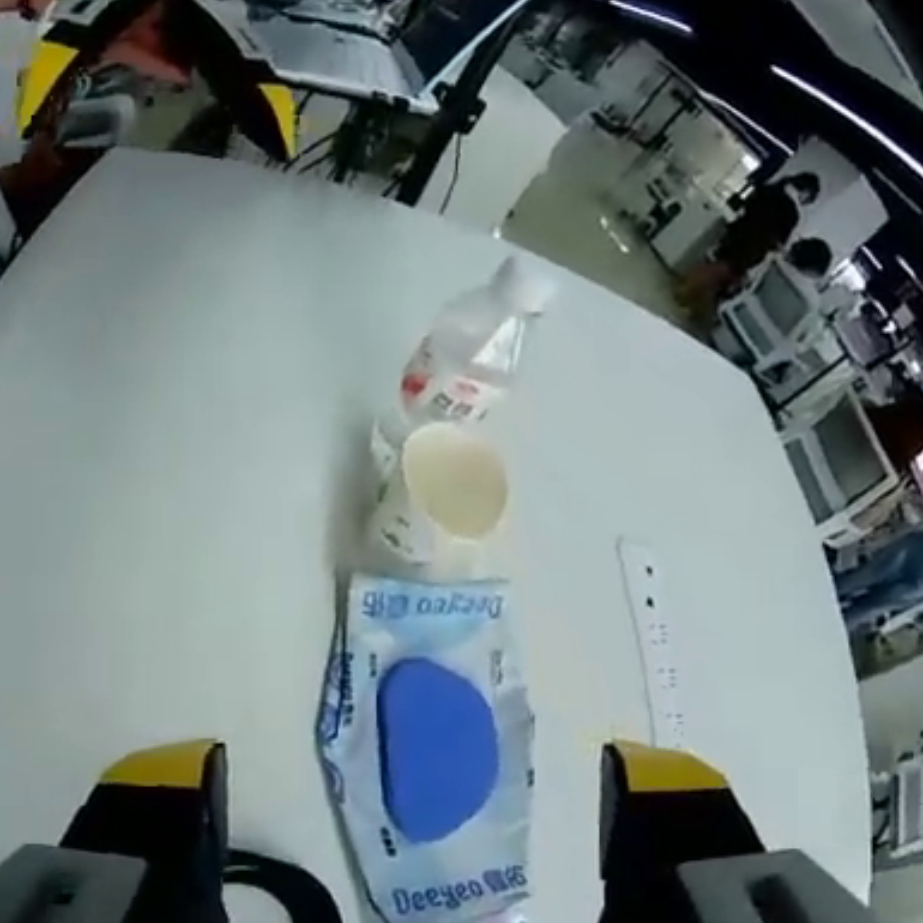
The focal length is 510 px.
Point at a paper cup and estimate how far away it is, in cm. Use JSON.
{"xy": [437, 490], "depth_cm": 26.8}
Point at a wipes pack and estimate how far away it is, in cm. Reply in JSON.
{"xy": [437, 741], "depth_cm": 27.3}
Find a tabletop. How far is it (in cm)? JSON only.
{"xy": [113, 516], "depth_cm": 26.5}
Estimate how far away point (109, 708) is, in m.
0.219
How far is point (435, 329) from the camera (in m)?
0.276
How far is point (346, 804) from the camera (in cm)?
24.0
